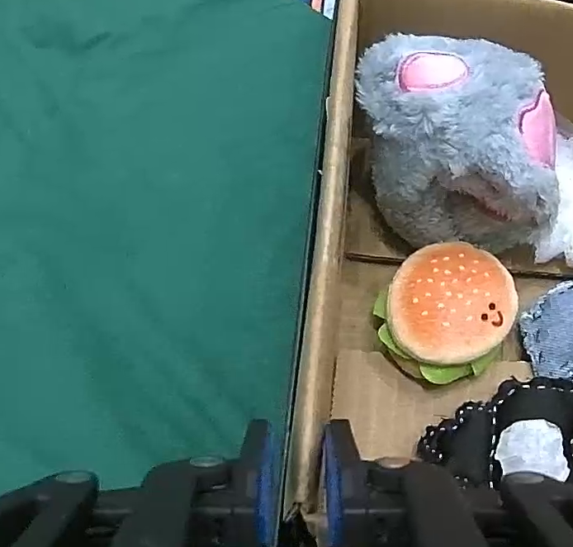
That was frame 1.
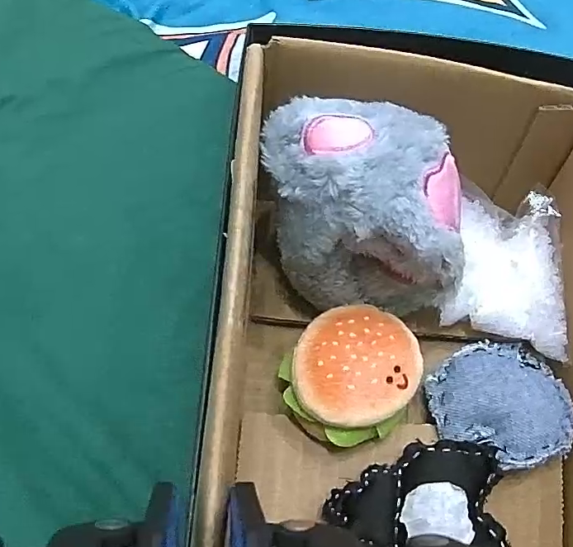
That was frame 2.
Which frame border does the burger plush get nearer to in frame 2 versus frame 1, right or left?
left

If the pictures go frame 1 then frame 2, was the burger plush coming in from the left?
no

